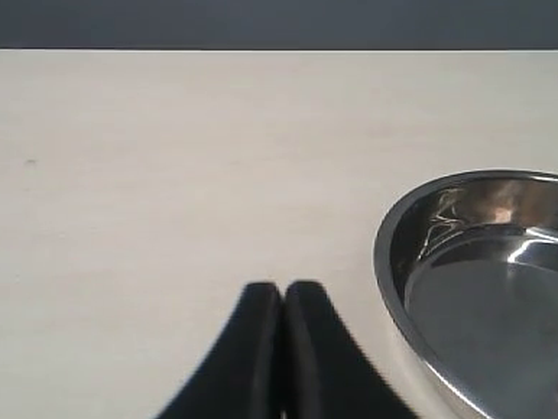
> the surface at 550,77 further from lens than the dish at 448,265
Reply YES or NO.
YES
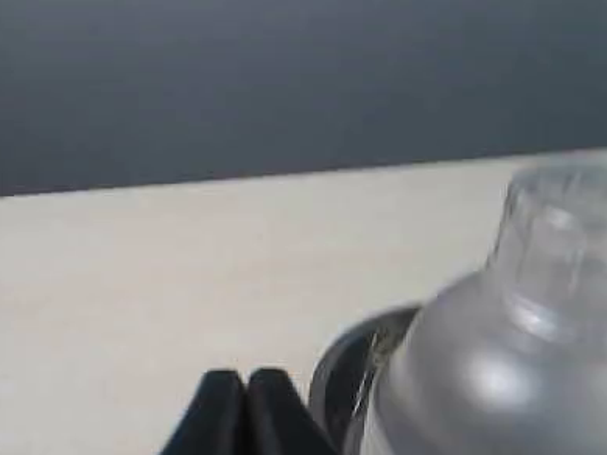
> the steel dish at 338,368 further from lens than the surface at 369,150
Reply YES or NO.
NO
